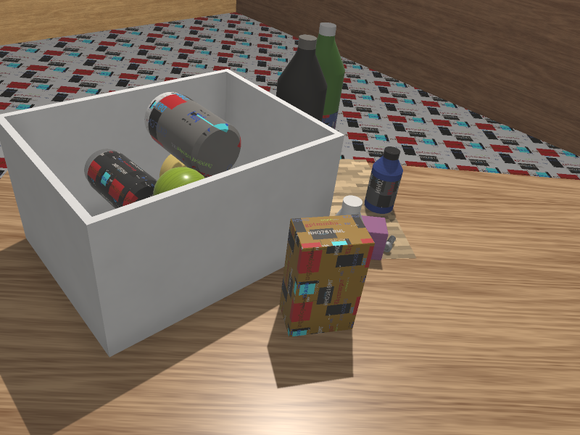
<question>the camera and the jar at (117, 178) more than 500mm apart?</question>
<answer>yes</answer>
<question>So how far away from us is pixel (3, 191) in this picture (millimetres)? Number only.</question>
<answer>930</answer>
<question>Camera-to-pixel (141, 338) range (millimetres)? Number only.</question>
<answer>689</answer>
<question>Say which is nearer to the lens: the bottle at (384, 182) or pixel (199, 204).</question>
<answer>pixel (199, 204)</answer>
